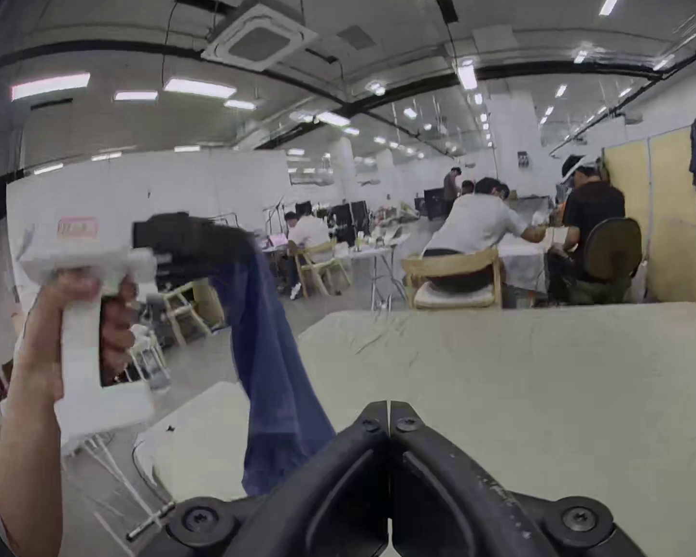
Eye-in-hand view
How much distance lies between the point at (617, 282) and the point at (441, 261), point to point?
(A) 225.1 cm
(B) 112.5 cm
(B) 112.5 cm
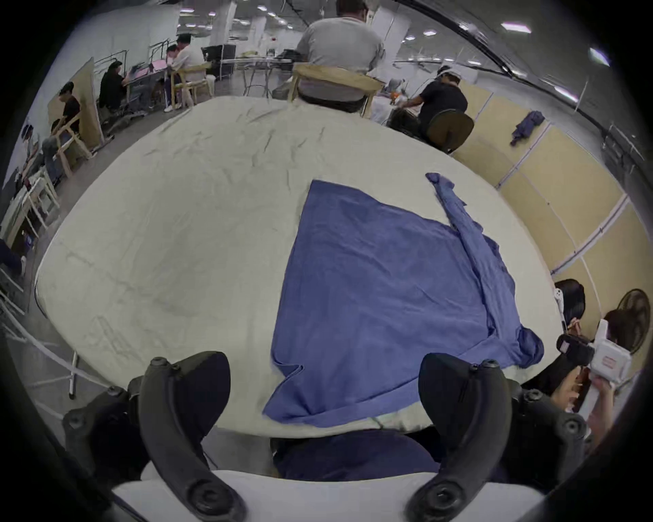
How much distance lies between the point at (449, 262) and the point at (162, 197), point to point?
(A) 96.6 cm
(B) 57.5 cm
(B) 57.5 cm
